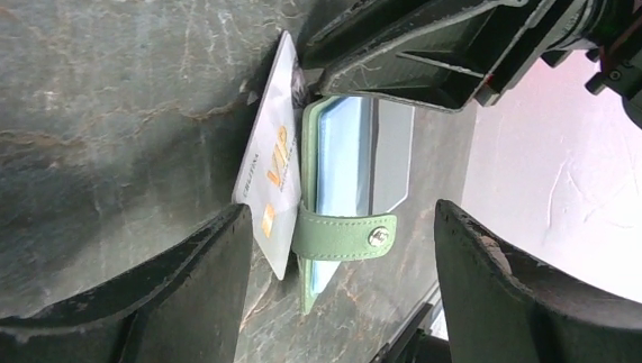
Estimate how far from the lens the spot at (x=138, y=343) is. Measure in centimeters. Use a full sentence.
From the lens, the spot at (x=138, y=343) is about 7.0 centimeters away.

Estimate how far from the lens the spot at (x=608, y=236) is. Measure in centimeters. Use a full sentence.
From the lens, the spot at (x=608, y=236) is about 72.0 centimeters away.

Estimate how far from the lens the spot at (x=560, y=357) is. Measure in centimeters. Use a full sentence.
From the lens, the spot at (x=560, y=357) is about 6.1 centimeters away.

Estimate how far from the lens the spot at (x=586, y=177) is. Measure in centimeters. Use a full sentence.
From the lens, the spot at (x=586, y=177) is about 72.6 centimeters away.

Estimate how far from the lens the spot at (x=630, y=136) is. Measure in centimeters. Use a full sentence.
From the lens, the spot at (x=630, y=136) is about 69.3 centimeters away.

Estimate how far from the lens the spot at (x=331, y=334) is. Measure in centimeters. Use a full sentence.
From the lens, the spot at (x=331, y=334) is about 32.2 centimeters away.

